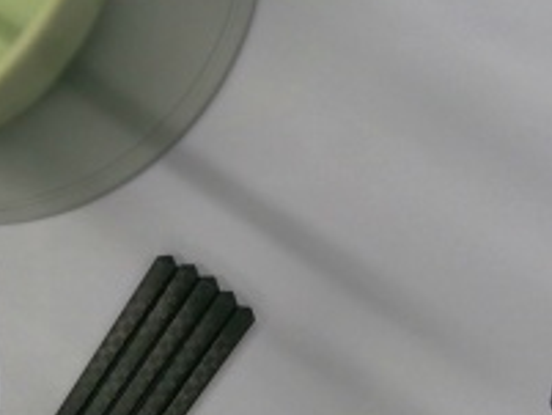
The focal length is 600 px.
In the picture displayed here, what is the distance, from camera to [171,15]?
0.536 feet

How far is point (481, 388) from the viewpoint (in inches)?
6.70

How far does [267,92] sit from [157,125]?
3.1 centimetres

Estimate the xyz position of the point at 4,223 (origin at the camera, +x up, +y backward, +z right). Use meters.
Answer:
(-0.005, -0.163, -0.077)

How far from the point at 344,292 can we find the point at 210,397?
1.90 inches

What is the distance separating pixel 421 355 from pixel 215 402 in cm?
5.9

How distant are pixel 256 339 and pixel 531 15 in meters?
0.115

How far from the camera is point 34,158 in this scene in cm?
16.1

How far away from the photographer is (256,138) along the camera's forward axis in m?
0.167

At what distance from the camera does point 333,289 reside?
0.551 feet

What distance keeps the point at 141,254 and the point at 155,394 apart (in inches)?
1.55

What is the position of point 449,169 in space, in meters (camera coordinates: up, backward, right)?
(0.010, -0.170, 0.047)

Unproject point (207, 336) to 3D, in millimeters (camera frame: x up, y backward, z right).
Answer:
(-36, -162, -19)

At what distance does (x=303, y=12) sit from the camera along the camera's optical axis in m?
0.168

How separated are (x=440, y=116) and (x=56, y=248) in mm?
113

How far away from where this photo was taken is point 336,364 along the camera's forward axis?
168mm

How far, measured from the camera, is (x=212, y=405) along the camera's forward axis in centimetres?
16.6

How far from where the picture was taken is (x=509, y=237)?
17.0 centimetres
